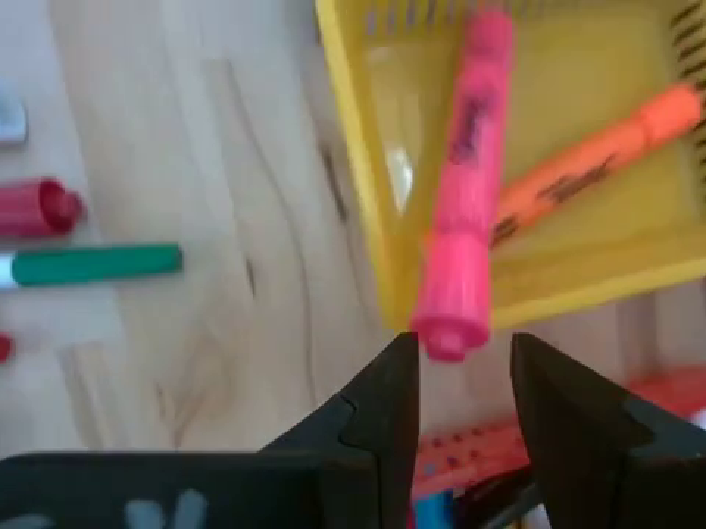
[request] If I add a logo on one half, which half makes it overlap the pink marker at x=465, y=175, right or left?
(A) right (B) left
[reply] (A) right
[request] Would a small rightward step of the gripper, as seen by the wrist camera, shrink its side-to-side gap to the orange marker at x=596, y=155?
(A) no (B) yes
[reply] (B) yes
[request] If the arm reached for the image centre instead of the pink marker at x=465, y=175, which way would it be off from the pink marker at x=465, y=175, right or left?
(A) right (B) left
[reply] (B) left
